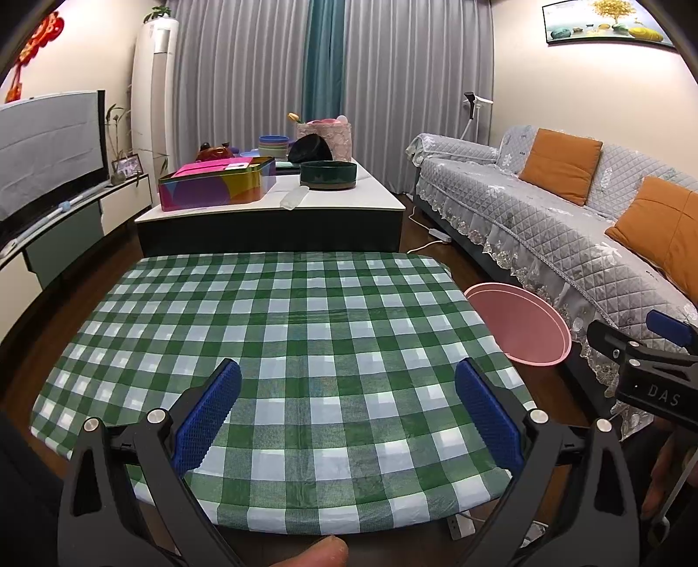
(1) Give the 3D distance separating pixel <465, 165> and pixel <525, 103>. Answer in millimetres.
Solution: 923 mm
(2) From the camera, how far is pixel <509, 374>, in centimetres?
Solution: 29.1 cm
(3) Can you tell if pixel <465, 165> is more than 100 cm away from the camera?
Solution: Yes
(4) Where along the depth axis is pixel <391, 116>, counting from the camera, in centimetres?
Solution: 198.8 cm
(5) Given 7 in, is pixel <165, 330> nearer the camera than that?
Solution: No
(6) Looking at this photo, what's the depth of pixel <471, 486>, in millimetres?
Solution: 176 mm
